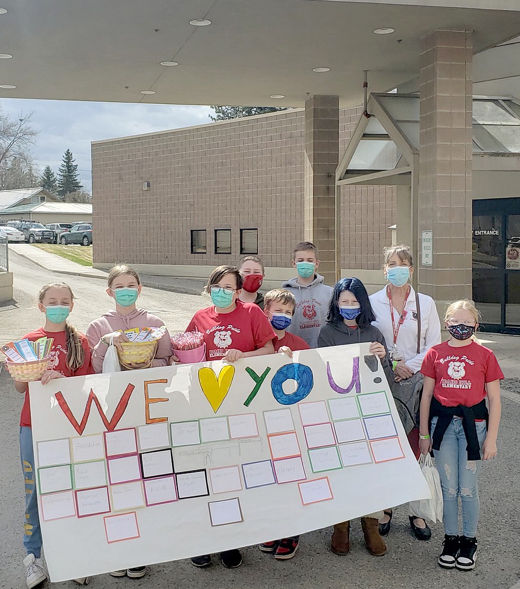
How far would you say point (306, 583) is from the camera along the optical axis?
443 centimetres

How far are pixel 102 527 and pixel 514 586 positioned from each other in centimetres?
252

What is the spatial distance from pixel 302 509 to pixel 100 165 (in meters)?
29.6

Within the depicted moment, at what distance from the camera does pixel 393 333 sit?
5.18 metres

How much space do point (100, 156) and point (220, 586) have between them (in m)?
29.9

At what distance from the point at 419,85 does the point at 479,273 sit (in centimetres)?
413

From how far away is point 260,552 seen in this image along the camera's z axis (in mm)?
4878

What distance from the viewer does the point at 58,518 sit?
4.05 metres

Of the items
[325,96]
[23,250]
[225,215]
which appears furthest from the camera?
[23,250]

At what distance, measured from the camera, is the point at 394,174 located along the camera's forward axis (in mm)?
12279

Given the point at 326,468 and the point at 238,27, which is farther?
the point at 238,27

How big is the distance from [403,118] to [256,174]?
13819 mm

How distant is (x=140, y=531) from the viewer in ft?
13.7

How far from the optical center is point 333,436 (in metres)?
4.81

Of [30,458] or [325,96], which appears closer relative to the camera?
[30,458]

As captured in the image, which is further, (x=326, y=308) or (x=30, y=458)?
(x=326, y=308)

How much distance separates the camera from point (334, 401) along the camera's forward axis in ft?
16.0

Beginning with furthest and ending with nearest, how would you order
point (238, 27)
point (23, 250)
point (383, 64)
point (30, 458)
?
point (23, 250)
point (383, 64)
point (238, 27)
point (30, 458)

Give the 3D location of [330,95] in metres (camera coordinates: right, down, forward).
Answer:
(1.61, -4.53, 15.52)

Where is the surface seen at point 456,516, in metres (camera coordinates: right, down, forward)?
(1.31, 1.49, 4.76)

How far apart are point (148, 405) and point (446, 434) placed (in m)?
1.97

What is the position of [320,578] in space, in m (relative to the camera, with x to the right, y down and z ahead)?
(0.38, 1.80, 4.50)

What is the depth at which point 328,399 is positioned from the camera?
4.88 metres
